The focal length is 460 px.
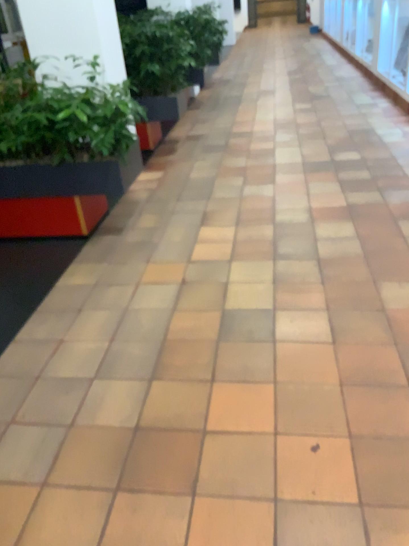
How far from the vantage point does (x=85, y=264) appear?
2858 mm

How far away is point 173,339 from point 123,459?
66cm

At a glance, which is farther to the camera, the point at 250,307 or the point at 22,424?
the point at 250,307

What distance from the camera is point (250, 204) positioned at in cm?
345

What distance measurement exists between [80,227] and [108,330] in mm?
1094

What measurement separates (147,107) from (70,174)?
6.49 ft

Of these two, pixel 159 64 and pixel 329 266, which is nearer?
pixel 329 266

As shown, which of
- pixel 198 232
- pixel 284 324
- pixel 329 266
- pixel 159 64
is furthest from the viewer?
pixel 159 64

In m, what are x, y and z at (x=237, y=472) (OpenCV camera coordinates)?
(0.11, 0.65, 1.52)

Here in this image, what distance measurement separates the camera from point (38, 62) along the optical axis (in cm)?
342

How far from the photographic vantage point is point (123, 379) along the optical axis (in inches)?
76.6

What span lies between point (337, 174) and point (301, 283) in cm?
173

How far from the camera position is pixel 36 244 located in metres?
3.16

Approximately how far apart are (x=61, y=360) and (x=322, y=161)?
2.99 m

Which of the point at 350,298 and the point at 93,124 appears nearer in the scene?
the point at 350,298

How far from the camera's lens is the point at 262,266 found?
2633 millimetres

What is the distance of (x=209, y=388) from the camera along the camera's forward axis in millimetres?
1849

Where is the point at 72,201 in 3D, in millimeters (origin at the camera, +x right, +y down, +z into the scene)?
(-855, -459, 2991)

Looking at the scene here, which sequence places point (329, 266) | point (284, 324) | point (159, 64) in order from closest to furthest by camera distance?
1. point (284, 324)
2. point (329, 266)
3. point (159, 64)

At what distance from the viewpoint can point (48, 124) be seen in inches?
105

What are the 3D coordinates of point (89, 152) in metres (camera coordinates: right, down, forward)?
(-0.68, -0.72, 2.75)

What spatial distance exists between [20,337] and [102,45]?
7.72 ft

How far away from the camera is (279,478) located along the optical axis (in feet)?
4.87
